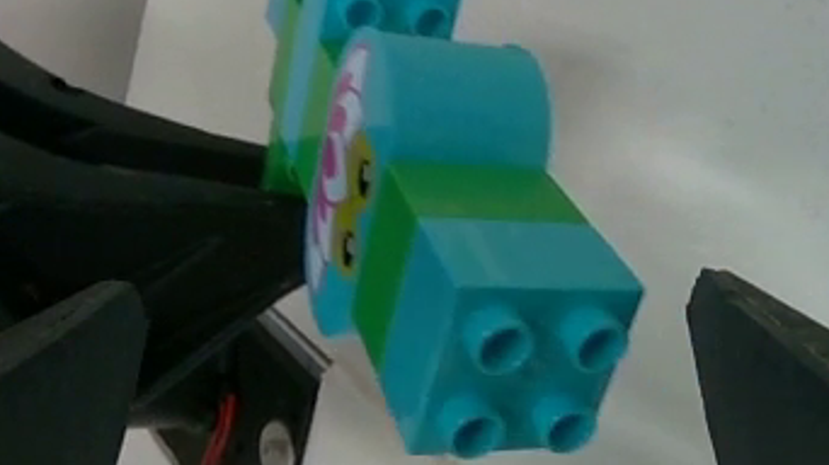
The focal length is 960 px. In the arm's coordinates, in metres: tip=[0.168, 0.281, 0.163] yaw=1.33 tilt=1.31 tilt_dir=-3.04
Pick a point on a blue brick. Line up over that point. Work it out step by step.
Blue brick: pixel (517, 311)
Going straight down, the gripper lands at: (414, 295)
Error right in the image ≈ 0.019 m
Error up in the image ≈ -0.005 m
Image right, in the arm's axes = (cos(yaw), sin(yaw)) = (cos(1.33), sin(1.33)) = (0.238, 0.971)
Image up, in the arm's axes = (-sin(yaw), cos(yaw)) = (-0.971, 0.238)
Move = error right × image right + error up × image up = 0.019 × (0.238, 0.971) + (-0.005) × (-0.971, 0.238) = (0.009, 0.017) m
Target = tip + move = (0.168, 0.281) + (0.009, 0.017) = (0.177, 0.298) m
Distance to move = √(0.009² + 0.017²) = 0.019 m
Already lined up (within 0.02 m)? 0.019 < 0.02, so yes
